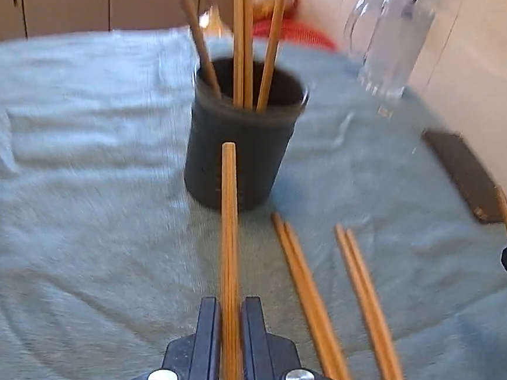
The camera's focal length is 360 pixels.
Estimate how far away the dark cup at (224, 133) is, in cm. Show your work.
Actual size ≈ 6.9 cm
Endpoints: (191, 126), (286, 148)
Size in pixels = √((286 - 191)² + (148 - 126)²) = 98 px
Depth = focal length × actual size / size in pixels = 360 × 6.9 / 98 = 25.3 cm
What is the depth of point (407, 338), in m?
0.236
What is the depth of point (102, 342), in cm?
20.2
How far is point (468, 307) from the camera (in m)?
0.261
